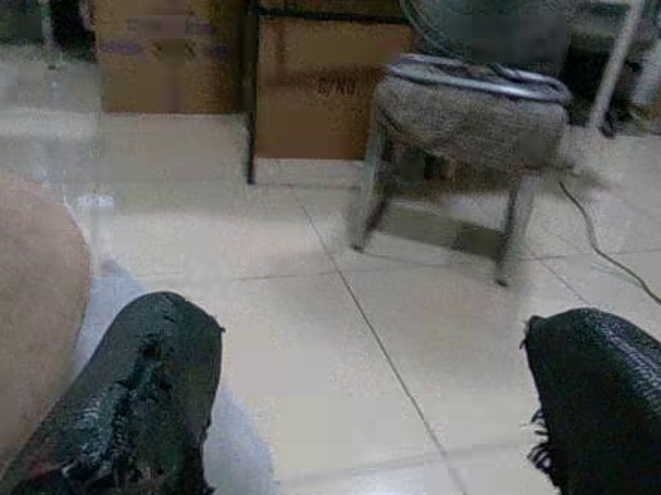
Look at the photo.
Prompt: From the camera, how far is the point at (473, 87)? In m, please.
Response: Estimated at 1.296m.

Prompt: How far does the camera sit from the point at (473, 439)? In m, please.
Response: 0.996m or so.

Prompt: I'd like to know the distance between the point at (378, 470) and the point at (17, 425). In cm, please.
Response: Around 56.8cm, point to point.

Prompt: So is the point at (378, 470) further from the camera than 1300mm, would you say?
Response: No

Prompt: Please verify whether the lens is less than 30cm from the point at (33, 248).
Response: No

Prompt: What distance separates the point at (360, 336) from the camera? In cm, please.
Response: I'd estimate 120.0cm.

